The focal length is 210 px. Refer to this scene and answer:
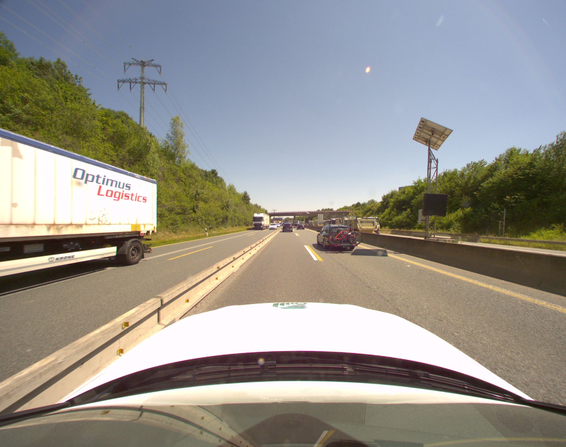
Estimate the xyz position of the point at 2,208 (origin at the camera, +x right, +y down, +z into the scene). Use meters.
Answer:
(-5.71, -0.27, 4.26)

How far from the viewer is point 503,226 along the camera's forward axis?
92.0 ft

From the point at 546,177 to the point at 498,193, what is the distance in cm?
648

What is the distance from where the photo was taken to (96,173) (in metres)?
6.34

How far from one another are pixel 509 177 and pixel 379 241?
31281 millimetres

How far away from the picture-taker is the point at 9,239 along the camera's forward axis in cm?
441

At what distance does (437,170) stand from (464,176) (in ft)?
135

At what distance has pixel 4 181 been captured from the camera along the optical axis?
14.1 ft

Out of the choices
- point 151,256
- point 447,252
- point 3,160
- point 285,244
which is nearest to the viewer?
point 3,160

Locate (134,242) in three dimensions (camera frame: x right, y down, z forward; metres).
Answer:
(-6.21, 0.81, 8.62)

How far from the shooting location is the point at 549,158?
2522 cm

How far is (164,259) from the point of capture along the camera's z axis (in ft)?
30.0

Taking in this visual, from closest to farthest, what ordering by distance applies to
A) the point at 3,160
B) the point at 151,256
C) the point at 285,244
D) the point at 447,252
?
the point at 3,160, the point at 447,252, the point at 151,256, the point at 285,244

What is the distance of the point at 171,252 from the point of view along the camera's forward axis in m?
11.4

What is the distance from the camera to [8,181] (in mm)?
4354

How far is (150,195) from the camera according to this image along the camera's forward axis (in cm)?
890

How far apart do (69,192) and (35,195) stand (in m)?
0.81

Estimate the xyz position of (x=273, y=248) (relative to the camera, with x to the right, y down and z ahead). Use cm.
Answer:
(-83, 159, 1270)

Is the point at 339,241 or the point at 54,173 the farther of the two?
the point at 339,241

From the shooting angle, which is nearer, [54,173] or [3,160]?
[3,160]

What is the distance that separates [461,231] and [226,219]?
41.3 meters

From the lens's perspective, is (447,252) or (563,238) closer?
(447,252)

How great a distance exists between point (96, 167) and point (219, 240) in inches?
532
